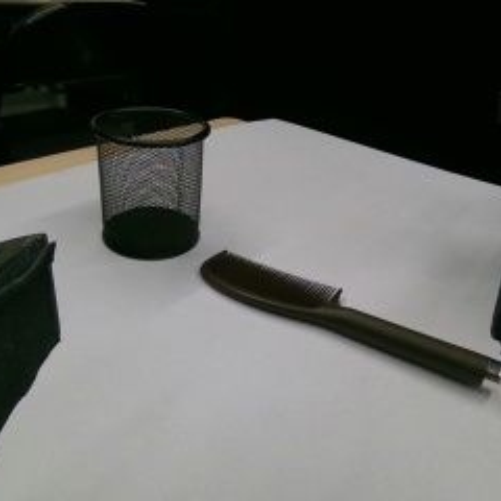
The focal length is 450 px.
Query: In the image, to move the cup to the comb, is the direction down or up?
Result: down
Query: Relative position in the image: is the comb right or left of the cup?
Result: right
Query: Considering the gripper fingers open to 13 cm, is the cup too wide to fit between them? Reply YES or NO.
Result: NO
